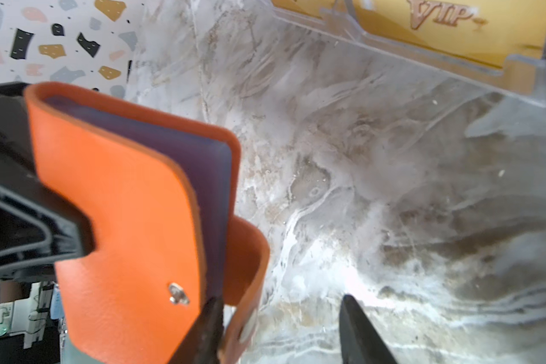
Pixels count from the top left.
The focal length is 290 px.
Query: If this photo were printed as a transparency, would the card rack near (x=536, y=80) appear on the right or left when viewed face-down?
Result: left
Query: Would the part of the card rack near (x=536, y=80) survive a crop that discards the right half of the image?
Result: no
